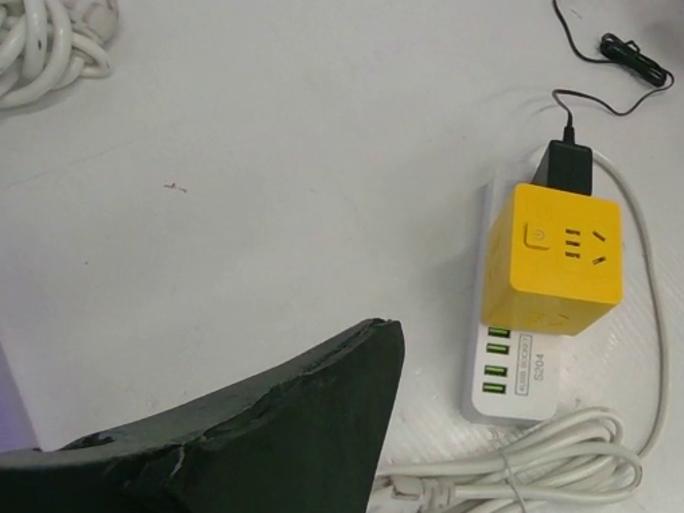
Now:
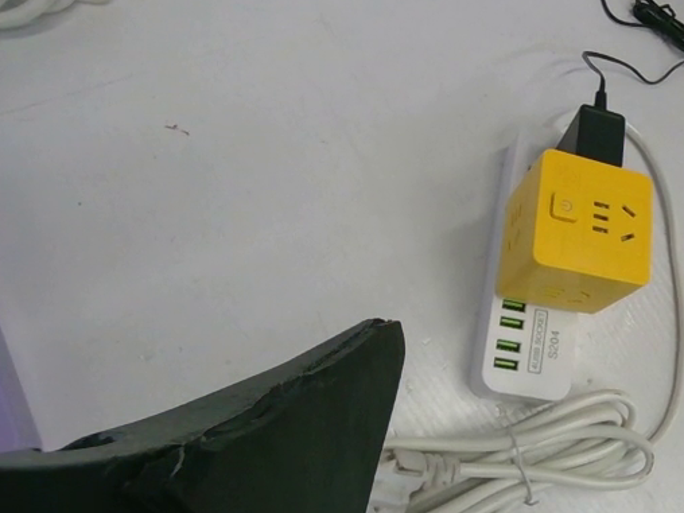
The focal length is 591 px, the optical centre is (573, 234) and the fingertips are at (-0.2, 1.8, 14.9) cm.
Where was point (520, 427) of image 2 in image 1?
[512, 448]
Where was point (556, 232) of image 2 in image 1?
[531, 260]
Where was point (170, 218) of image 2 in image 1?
[170, 271]
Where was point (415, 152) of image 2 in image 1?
[399, 195]
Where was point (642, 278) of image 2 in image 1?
[615, 297]
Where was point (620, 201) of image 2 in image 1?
[590, 227]
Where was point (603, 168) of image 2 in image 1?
[573, 198]
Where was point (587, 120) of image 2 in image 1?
[556, 154]
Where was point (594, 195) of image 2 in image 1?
[565, 223]
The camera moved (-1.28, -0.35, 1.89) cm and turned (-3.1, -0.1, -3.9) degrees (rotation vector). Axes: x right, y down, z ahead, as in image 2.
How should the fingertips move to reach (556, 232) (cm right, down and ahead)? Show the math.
Match in image 1: (531, 260)
Lens distortion: small
Without the rotation = (531, 260) rotated by (3.1, 0.1, 3.9) degrees = (531, 225)
Parallax in x = 531 - 556 = -25 px
Pixels from centre = 531 - 573 = -42 px
Depth = (focal length * move right - pixels from centre * move ahead) / parallax = (591 * (-1.28) - (-42) * 1.89) / (-25) = (-756.48 - (-79.38)) / (-25) = -677.1 / (-25) = 27.1 cm
Right of the camera = (x - centre x) * depth / focal length = (556 - 573) * 27.1 / 591 = -0.8 cm
Down from the camera = (y - centre y) * depth / focal length = (232 - 234) * 27.1 / 591 = -0.1 cm
From the fingertips = (right, down, depth) - fingertips = (-0.8, -0.1, 27.1) - (-0.2, 1.8, 14.9) = (-0.6, -1.9, 12.2) cm
Between the fingers? no
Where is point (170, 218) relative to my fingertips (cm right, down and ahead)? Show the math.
Match in image 1: (170, 271)
Lens distortion: small
Without the rotation = (170, 271) rotated by (3.1, 0.1, 3.9) degrees = (171, 212)
Parallax in y = 212 - 218 = -6 px, too small to triangulate
Depth ≈ 29.4 cm
Right of the camera ≈ -20.3 cm
Down from the camera ≈ -0.6 cm
From the fingertips = (right, down, depth) - fingertips = (-20.3, -0.6, 29.4) - (-0.2, 1.8, 14.9) = (-20.1, -2.4, 14.5) cm
Between the fingers? no
